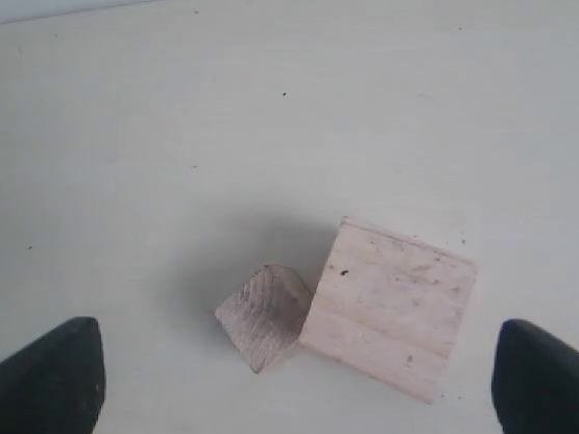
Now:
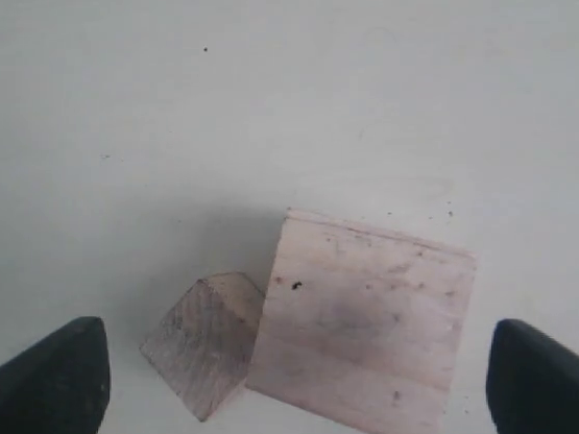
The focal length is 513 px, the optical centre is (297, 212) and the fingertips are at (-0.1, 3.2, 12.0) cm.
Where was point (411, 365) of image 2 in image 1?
[423, 338]
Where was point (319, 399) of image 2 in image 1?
[352, 356]
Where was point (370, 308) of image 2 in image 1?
[397, 294]
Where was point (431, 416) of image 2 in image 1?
[433, 376]
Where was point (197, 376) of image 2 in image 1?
[256, 338]
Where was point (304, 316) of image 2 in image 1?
[347, 295]
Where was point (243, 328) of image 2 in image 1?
[295, 305]
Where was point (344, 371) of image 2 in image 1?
[373, 338]
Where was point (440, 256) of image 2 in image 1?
[452, 262]
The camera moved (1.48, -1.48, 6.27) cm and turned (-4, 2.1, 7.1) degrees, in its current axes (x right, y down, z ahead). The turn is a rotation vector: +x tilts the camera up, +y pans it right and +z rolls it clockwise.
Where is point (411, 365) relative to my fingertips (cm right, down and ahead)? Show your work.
In image 1: (423, 338)
Lens distortion: small
Without the rotation = (423, 338) rotated by (4, -2.1, -7.1) degrees = (414, 285)
Parallax in y = 285 − 365 = -80 px
Pixels from centre = 285 − 212 = 73 px
Depth = (focal length × move down − pixels from centre × move ahead) ÷ parallax = (513 × (-1.48) − 73 × 6.27) ÷ (-80) = (-759.24 − 457.71) ÷ (-80) = -1216.95 ÷ (-80) = 15.2 cm
Right of the camera = (x − centre x) × depth ÷ focal length = (411 − 297) × 15.2 ÷ 513 = 3.4 cm
Down from the camera = (y − centre y) × depth ÷ focal length = (365 − 212) × 15.2 ÷ 513 = 4.5 cm
Offset = (right, down, depth) − fingertips = (3.4, 4.5, 15.2) − (-0.1, 3.2, 12.0) = (3.5, 1.3, 3.2) cm
If I closed now, would that point be between the fingertips? no
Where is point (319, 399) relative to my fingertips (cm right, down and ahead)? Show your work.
In image 1: (352, 356)
Lens distortion: small
Without the rotation = (352, 356) rotated by (4, -2.1, -7.1) degrees = (347, 311)
Parallax in y = 311 − 399 = -88 px
Pixels from centre = 311 − 212 = 99 px
Depth = (focal length × move down − pixels from centre × move ahead) ÷ parallax = (513 × (-1.48) − 99 × 6.27) ÷ (-88) = (-759.24 − 620.73) ÷ (-88) = -1379.97 ÷ (-88) = 15.7 cm
Right of the camera = (x − centre x) × depth ÷ focal length = (319 − 297) × 15.7 ÷ 513 = 0.7 cm
Down from the camera = (y − centre y) × depth ÷ focal length = (399 − 212) × 15.7 ÷ 513 = 5.7 cm
Offset = (right, down, depth) − fingertips = (0.7, 5.7, 15.7) − (-0.1, 3.2, 12.0) = (0.8, 2.5, 3.7) cm
If I closed now, would that point be between the fingertips? no
